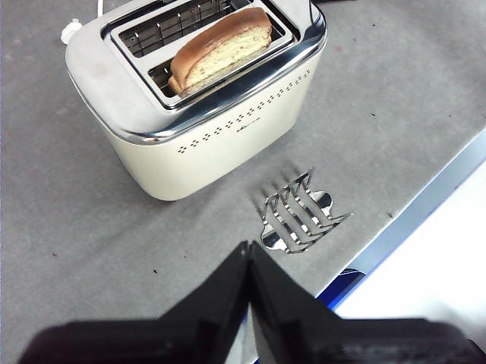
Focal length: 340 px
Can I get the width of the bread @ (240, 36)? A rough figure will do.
Approximately 4 cm.
